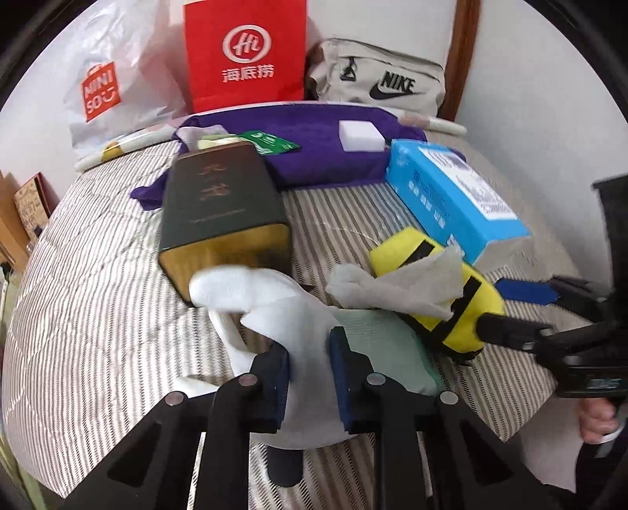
depth of the green sachet at (271, 143) Answer: 28.1 cm
Could you estimate how far the yellow pouch at (462, 310) is from the camera? Answer: 14.0 cm
please estimate depth for the white cloth at (274, 310) Answer: 10.5 cm
What's the camera depth reading for the white sponge block at (361, 135)? Answer: 26.7 cm
Of the dark green box at (223, 207) and the beige Nike bag at (376, 79), which lies nearer to the camera? Answer: the dark green box
Along the viewing direction, how far away is pixel (301, 78)? Answer: 36.6 cm
